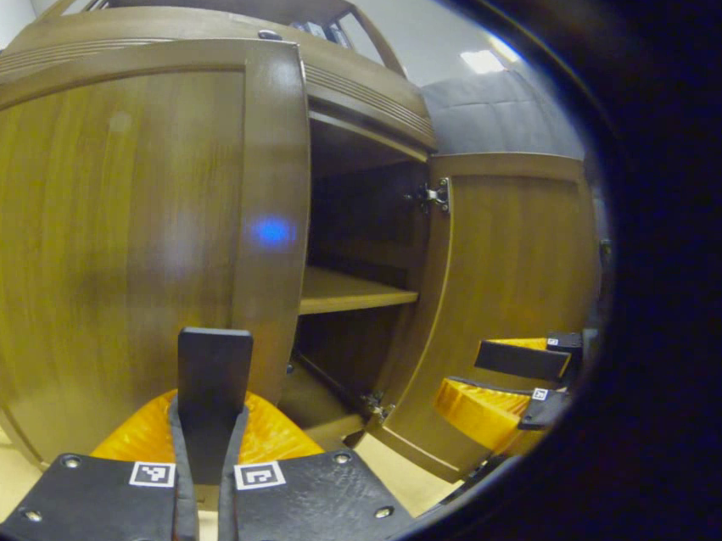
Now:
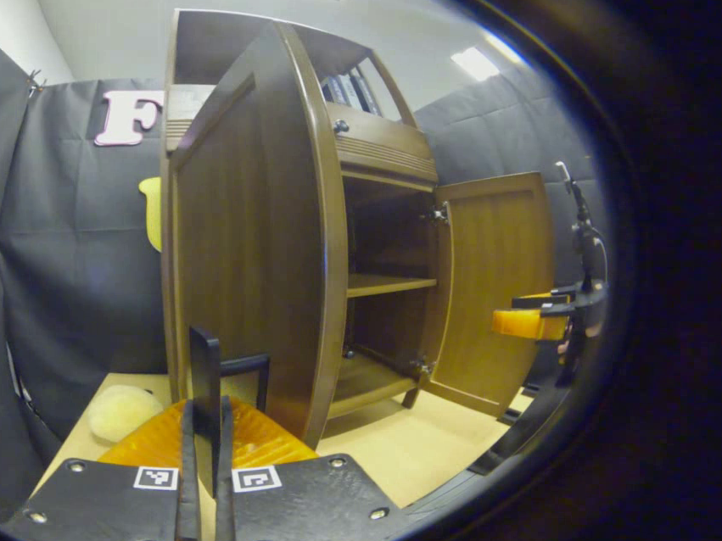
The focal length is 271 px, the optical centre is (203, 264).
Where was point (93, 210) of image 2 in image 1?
hidden
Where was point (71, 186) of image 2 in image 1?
out of view
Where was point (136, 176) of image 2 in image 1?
hidden
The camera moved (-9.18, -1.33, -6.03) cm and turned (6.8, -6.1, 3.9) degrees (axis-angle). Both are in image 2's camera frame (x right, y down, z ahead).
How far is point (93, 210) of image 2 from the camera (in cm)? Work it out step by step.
In image 1: hidden, so can't triangulate
Depth by eye ≈ 89.0 cm
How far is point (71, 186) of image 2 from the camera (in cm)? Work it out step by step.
In image 1: out of view, so can't triangulate
Depth by eye ≈ 86.9 cm
